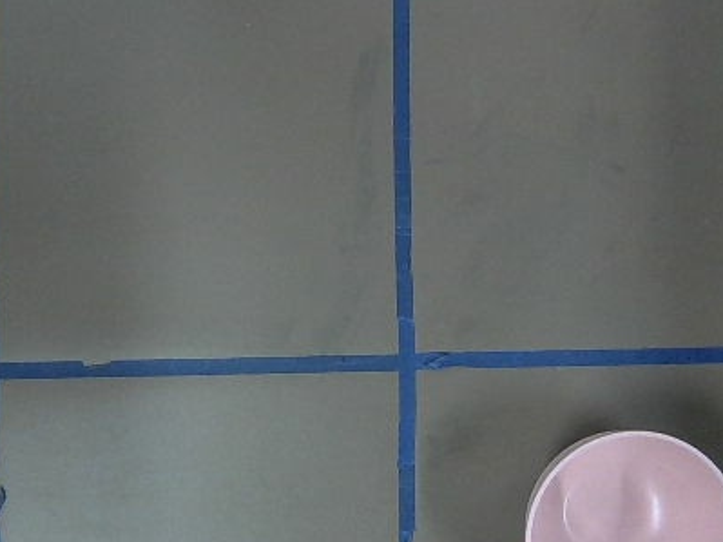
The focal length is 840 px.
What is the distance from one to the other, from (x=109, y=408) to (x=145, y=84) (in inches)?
7.48

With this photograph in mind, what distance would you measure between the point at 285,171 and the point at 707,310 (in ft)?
0.873

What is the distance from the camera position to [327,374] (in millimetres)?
498

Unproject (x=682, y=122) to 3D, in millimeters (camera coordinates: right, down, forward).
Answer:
(192, -89, 497)

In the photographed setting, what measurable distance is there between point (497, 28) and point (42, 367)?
0.331m

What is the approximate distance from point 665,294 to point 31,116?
1.269 feet

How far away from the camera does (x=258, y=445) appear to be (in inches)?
19.62

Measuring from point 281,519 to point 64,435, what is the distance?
136 millimetres

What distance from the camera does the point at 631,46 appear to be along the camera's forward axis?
49.5 centimetres

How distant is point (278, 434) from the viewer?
1.635 feet

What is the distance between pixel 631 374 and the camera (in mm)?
502

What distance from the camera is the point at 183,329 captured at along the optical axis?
1.627 feet

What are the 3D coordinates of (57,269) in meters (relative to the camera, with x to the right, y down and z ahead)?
(-0.176, -0.001, 0.494)

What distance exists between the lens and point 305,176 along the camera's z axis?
494 millimetres

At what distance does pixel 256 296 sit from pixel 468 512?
18.1 centimetres

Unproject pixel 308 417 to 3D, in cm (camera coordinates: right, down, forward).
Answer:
(-3.1, 8.7, 49.9)

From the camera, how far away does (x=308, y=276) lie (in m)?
0.496

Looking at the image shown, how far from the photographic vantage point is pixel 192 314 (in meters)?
0.496
